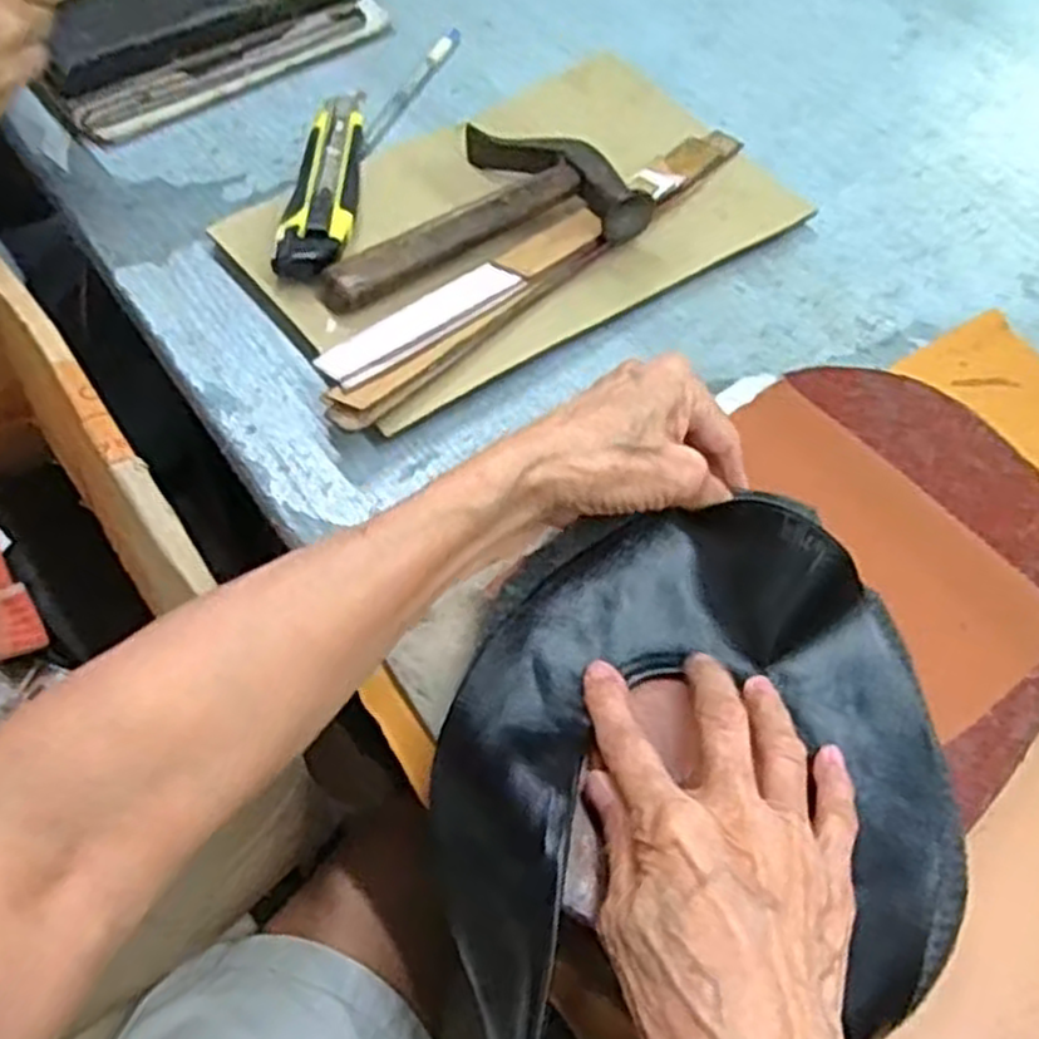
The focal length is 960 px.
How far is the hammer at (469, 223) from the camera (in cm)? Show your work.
Edges: (322, 280), (650, 196)
Physical size parallel to the image plane ≈ 18.8 cm
Size in pixels = sqrt((650 - 322)^2 + (280 - 196)^2) = 339 px
Distance from the camera = focal length * physical size / size in pixels = 960 * 18.8 / 339 = 53.2 cm
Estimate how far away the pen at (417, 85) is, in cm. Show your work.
Edges: (459, 30), (362, 148)
Physical size parallel to the image plane ≈ 9.8 cm
Size in pixels = sqrt((459 - 362)^2 + (148 - 30)^2) = 153 px
Distance from the camera = focal length * physical size / size in pixels = 960 * 9.8 / 153 = 61.5 cm
